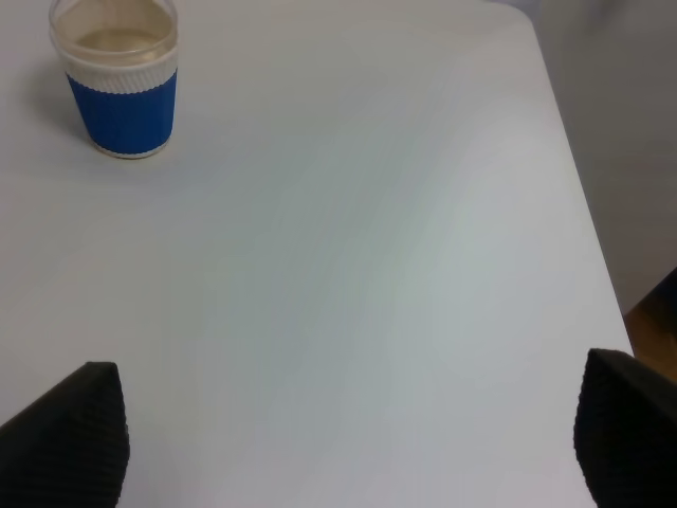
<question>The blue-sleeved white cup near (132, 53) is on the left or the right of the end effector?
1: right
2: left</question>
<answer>2</answer>
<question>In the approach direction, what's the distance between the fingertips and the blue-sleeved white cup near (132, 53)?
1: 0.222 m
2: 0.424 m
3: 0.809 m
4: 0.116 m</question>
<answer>1</answer>
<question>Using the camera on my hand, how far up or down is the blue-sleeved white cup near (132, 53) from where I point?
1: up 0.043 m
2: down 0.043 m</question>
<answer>1</answer>
